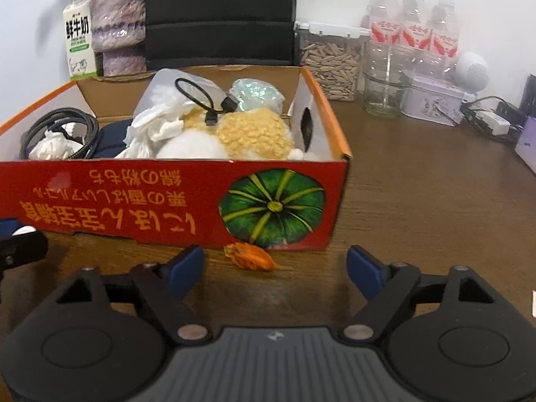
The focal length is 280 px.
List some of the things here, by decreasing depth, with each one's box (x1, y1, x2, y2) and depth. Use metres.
1. clear plastic container: [296, 23, 369, 101], 0.403 m
2. clear plastic container: [360, 42, 415, 117], 0.396 m
3. white tin box: [402, 75, 465, 126], 0.392 m
4. yellow plush toy: [182, 107, 303, 160], 0.222 m
5. black coiled cable: [20, 108, 99, 159], 0.220 m
6. orange dried flower: [224, 243, 291, 272], 0.164 m

